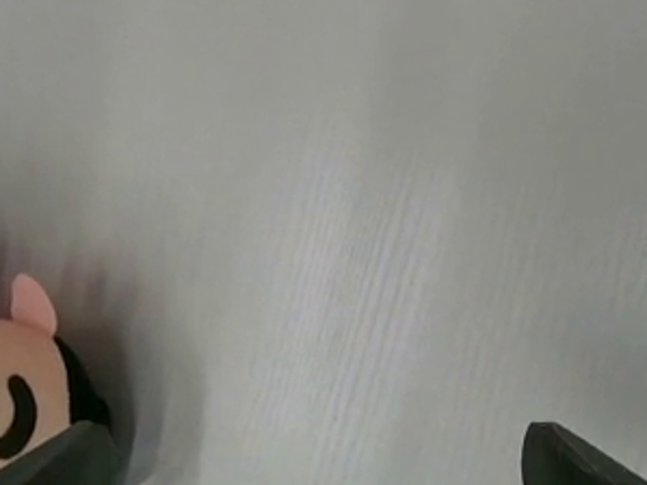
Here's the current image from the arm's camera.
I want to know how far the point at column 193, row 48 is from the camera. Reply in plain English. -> Maybe 13.4 inches.
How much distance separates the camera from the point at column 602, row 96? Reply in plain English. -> The point at column 602, row 96 sits about 10.0 inches away.
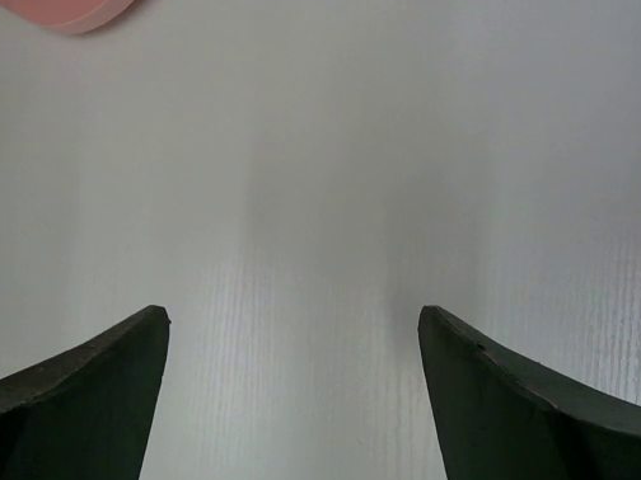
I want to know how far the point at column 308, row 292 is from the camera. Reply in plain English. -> Maybe 11.8 inches.
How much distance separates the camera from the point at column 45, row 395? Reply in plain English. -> The point at column 45, row 395 sits about 3.1 inches away.
